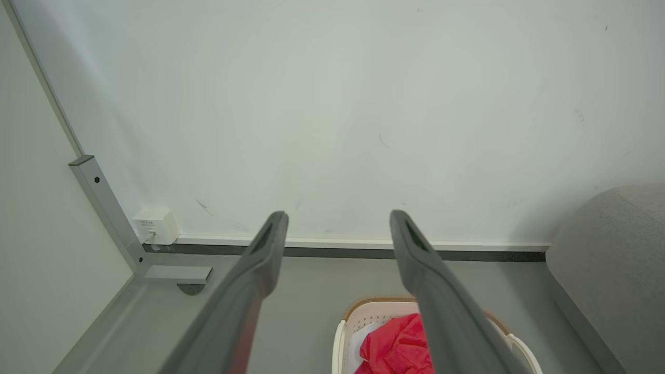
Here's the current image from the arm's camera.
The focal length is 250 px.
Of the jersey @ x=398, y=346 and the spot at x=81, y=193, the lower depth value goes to the jersey @ x=398, y=346.
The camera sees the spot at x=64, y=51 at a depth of 50.1 centimetres.
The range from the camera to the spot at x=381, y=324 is 50.4 centimetres.
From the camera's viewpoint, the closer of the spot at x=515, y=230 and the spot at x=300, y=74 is the spot at x=300, y=74.
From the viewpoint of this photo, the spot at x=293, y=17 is 46.5 centimetres away.
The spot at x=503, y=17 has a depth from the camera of 44.8 centimetres.
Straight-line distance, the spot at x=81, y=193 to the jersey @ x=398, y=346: 66.3 centimetres.
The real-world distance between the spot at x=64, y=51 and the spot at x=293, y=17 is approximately 50.2 centimetres.
